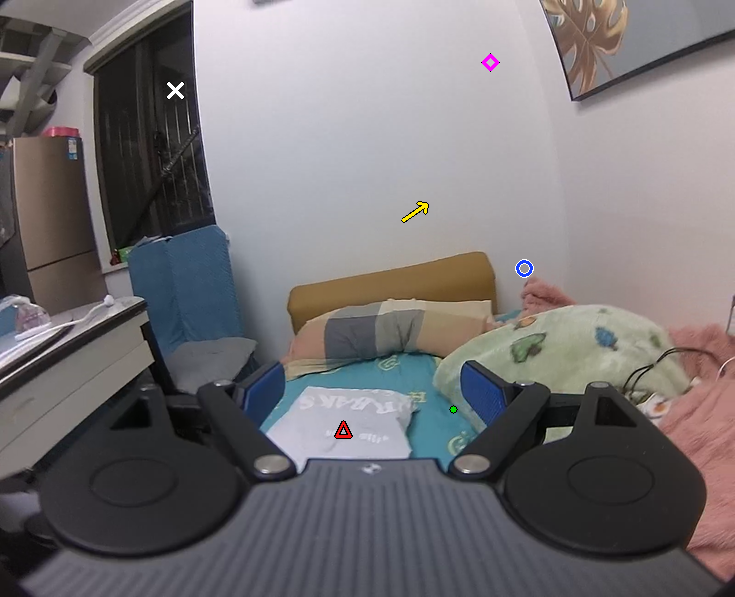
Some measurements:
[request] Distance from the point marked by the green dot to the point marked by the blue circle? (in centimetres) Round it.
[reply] around 86 cm
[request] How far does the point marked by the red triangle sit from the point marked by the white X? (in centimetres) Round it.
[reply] around 183 cm
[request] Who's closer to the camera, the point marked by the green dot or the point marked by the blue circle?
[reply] the point marked by the green dot
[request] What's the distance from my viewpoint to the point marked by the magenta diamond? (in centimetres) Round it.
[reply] around 116 cm
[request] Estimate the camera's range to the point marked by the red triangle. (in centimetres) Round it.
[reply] around 66 cm
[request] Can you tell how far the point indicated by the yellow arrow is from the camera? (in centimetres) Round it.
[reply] around 136 cm
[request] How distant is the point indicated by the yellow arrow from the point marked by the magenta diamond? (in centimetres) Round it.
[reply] around 70 cm
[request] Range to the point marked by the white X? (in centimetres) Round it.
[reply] around 138 cm
